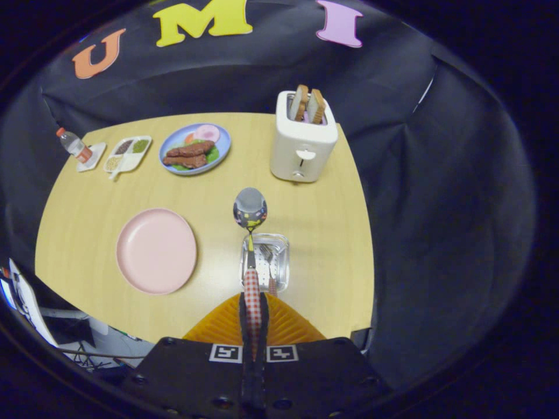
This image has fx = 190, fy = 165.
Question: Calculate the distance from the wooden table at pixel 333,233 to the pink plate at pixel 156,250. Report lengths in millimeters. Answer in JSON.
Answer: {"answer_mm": 393}

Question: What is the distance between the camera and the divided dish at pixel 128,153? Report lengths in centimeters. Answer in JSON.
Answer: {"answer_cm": 41.2}

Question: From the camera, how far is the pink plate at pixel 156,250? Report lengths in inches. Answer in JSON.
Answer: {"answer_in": 12.9}

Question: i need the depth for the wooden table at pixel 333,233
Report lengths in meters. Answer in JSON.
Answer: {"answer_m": 0.410}

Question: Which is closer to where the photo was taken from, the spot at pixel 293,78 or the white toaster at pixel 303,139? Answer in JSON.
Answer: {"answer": "white toaster at pixel 303,139"}

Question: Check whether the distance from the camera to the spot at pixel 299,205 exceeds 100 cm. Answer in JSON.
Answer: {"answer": false}

